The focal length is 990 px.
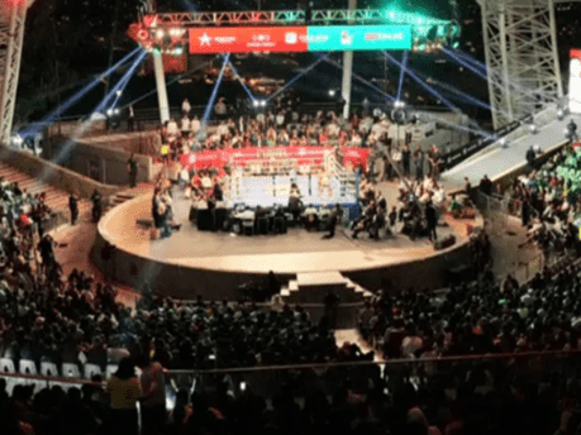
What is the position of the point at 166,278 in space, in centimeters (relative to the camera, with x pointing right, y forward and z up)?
(-200, 1594, -99)

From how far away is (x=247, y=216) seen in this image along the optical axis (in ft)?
58.2

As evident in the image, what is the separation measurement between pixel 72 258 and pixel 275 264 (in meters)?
4.39

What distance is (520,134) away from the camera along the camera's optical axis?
23768mm

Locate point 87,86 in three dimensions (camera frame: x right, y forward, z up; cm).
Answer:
(-669, 3238, 433)

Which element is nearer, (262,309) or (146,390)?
(146,390)

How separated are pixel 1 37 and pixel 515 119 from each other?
41.4 feet

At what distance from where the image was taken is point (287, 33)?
20255mm

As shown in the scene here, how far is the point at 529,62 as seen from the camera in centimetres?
2540

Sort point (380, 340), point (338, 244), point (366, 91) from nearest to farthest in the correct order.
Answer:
point (380, 340) < point (338, 244) < point (366, 91)

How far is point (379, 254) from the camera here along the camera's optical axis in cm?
1631

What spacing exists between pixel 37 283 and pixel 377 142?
10.9m

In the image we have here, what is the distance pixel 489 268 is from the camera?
1635 cm

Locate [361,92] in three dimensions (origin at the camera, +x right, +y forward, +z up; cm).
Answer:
(234, 3238, 411)

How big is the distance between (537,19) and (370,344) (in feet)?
50.5

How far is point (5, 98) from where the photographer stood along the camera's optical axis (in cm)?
2326

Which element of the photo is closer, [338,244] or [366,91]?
[338,244]

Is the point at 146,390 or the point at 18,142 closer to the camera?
the point at 146,390

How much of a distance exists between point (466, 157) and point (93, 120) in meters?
11.2

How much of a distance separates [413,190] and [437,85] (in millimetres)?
13909

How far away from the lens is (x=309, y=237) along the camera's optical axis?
1755cm

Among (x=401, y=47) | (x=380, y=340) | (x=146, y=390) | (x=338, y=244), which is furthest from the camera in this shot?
(x=401, y=47)

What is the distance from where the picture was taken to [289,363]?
26.9 feet
